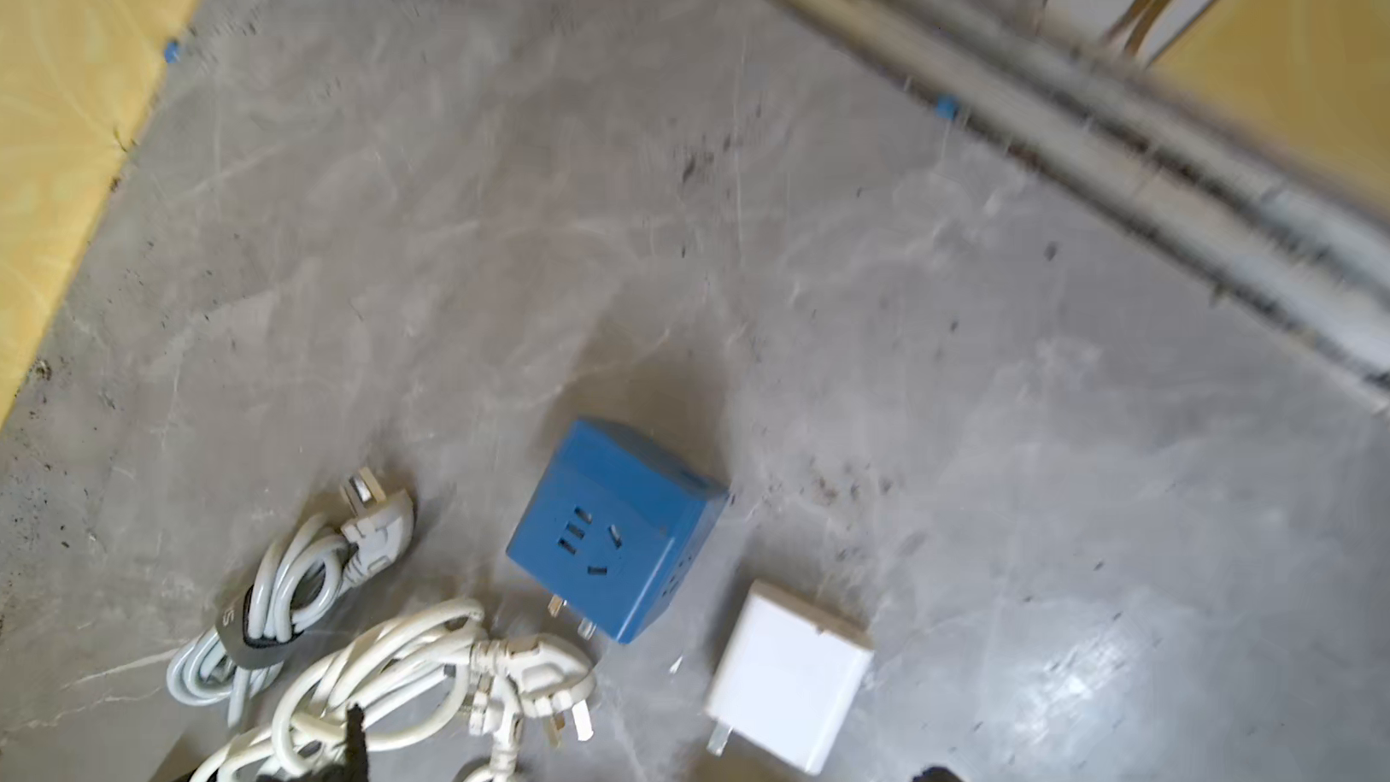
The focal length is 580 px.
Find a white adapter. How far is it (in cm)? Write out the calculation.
Pixel: (795, 661)
Edges: (760, 746), (816, 609)
Apparent span = √((816 - 760)² + (746 - 609)²) = 148 px
Real span ≈ 5.4 cm
Distance = focal length × real span / apparent span = 580 × 5.4 / 148 = 21.2 cm
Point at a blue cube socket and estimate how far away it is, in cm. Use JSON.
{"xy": [618, 518], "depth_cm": 20.8}
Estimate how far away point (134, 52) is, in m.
0.362
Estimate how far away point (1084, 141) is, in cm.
21.3
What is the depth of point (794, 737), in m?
0.219
